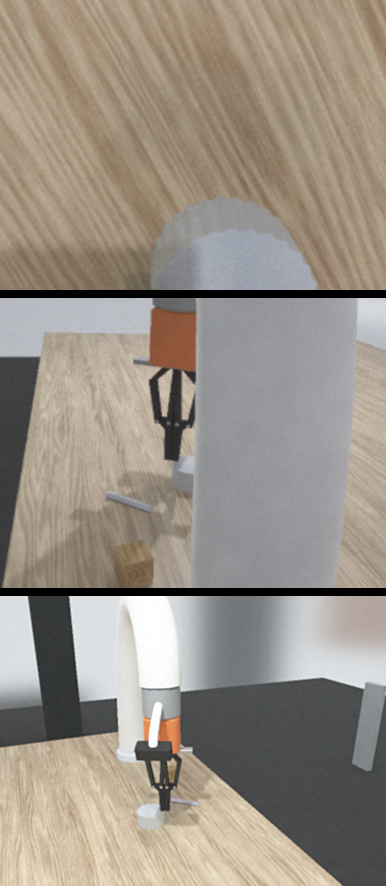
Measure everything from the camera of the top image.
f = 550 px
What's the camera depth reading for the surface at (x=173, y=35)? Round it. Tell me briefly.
About 18 centimeters.

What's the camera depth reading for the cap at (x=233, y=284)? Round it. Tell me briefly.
About 17 centimeters.

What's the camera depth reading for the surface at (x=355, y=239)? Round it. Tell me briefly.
About 20 centimeters.

